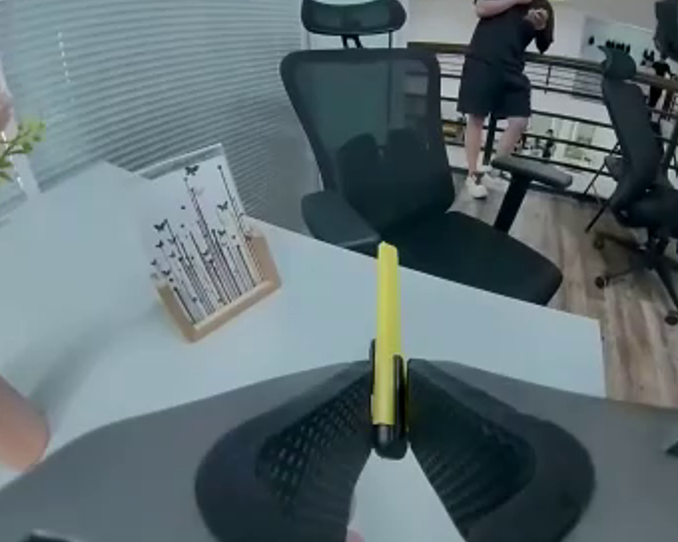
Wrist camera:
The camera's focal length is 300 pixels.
Compared with the spot at pixel (x=557, y=218), is the spot at pixel (x=260, y=146) farther from the camera? Reply YES or NO.
NO
What's the camera's distance to the spot at pixel (x=663, y=319), in cm? Round it. Leave out the unit.
91
Which is the more distant of the spot at pixel (x=649, y=353) and the spot at pixel (x=651, y=48)?
spot at pixel (x=651, y=48)
